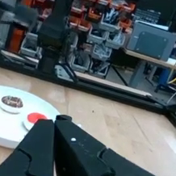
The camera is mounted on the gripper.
[INFO] the surface at column 78, row 113 vs the tiny brown donut near column 12, row 102 closest: The tiny brown donut near column 12, row 102
[INFO] farthest of the surface at column 175, row 22 and the surface at column 97, row 46: The surface at column 175, row 22
[INFO] the surface at column 85, row 58-the surface at column 43, row 151 closer to camera: The surface at column 43, row 151
[INFO] nearer item, the surface at column 39, row 2 vs the surface at column 22, row 104: The surface at column 22, row 104
[INFO] the tiny brown donut near column 12, row 102 → the surface at column 22, row 104 length: 0.02 m
